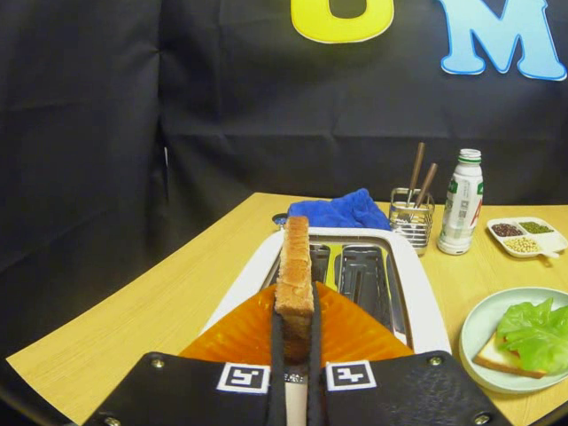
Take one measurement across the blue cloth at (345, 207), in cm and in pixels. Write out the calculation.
Actual span ≈ 16.9 cm
Edge pixels: (291, 205), (379, 209)
Apparent span = √((379 − 291)² + (209 − 205)²) = 88 px
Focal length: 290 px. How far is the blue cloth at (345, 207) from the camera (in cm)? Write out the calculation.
Depth = focal length × actual span ÷ apparent span = 290 × 16.9 ÷ 88 = 55.7 cm
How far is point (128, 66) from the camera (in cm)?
75.4
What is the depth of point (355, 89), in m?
0.720
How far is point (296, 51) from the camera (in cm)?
74.0
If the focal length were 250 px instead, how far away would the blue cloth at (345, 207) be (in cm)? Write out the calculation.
Depth = focal length × actual span ÷ apparent span = 250 × 16.9 ÷ 88 = 48.0 cm
